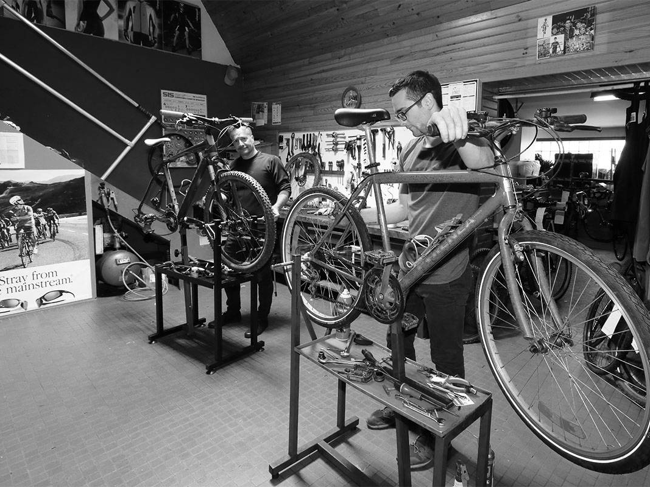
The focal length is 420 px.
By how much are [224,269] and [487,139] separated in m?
2.14

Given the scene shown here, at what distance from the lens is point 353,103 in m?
4.38

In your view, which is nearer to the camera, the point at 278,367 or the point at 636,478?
the point at 636,478

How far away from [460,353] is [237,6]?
487 centimetres

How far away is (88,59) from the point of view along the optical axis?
468 centimetres

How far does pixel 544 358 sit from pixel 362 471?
2.99 feet

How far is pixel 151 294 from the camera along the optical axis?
4433 mm

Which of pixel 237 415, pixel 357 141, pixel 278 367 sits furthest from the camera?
pixel 357 141

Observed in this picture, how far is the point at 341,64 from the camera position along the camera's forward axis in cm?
454

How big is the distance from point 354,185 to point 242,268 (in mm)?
2037

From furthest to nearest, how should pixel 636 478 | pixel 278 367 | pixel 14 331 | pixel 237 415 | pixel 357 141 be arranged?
pixel 357 141 > pixel 14 331 > pixel 278 367 > pixel 237 415 > pixel 636 478

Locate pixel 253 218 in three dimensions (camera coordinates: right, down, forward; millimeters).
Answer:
(-484, -172, 2872)

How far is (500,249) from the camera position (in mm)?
1418

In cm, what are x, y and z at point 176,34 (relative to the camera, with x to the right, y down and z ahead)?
(-186, -262, 531)

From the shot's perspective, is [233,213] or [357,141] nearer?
[233,213]

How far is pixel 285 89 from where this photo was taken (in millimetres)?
5305

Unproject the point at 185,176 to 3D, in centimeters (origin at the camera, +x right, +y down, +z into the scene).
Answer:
(-188, -90, 570)

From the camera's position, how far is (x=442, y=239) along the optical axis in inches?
64.9

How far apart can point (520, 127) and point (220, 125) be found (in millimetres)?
3471

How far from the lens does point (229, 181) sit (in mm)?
2896

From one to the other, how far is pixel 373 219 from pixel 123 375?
194 centimetres

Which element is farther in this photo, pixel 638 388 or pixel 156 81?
pixel 156 81

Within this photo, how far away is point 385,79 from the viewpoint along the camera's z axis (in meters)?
4.10
